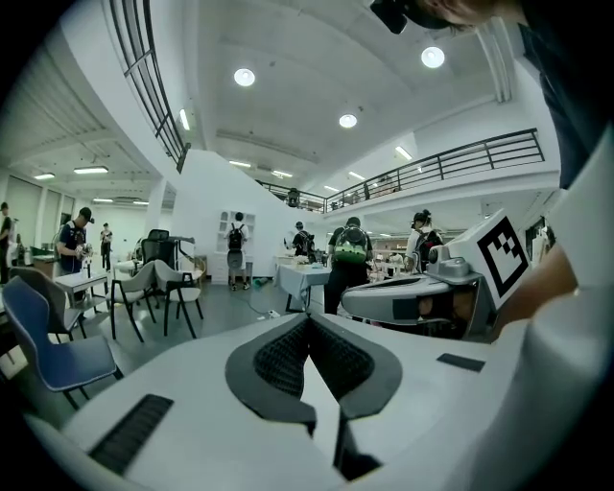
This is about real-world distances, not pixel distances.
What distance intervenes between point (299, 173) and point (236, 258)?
26.253 feet

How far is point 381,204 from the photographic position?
461.0 centimetres

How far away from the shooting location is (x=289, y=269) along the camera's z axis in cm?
208.9

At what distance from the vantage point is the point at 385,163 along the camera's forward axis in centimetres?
665.3

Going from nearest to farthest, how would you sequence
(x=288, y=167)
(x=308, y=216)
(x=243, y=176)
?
1. (x=243, y=176)
2. (x=308, y=216)
3. (x=288, y=167)

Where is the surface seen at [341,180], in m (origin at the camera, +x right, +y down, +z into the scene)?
(2.288, -4.162, 9.211)

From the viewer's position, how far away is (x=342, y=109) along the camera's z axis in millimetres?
4266

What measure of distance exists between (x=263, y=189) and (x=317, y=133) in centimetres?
393.0

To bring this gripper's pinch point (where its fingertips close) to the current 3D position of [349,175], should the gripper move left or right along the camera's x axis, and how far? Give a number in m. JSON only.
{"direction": "right", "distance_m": 2.683}

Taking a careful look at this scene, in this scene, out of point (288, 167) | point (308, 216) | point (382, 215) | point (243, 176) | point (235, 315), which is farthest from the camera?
point (288, 167)

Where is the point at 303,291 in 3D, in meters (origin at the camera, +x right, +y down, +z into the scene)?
(-0.041, 0.598, 1.737)

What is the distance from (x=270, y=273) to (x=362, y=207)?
164.28 inches

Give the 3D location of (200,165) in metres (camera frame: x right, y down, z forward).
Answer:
(-3.246, -2.372, 3.576)

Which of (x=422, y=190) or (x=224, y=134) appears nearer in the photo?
(x=422, y=190)

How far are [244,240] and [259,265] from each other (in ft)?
4.488

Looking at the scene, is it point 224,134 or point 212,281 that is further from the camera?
point 224,134

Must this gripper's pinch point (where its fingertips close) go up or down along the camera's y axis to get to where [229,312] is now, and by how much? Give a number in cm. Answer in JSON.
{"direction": "down", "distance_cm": 106.5}

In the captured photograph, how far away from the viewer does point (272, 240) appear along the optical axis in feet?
15.358

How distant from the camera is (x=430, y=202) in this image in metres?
3.188

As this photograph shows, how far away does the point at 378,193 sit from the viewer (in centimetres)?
529.5

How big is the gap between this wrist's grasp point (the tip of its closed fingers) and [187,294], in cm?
195.2

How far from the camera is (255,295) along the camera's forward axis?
2.953 meters

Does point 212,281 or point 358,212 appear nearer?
point 212,281

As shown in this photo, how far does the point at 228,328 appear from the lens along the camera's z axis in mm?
1600

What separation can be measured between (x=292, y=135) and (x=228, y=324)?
24.824 feet

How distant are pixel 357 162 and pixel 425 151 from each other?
410.9 centimetres

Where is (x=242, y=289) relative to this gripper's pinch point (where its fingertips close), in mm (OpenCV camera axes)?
(-1582, 1083, 3175)
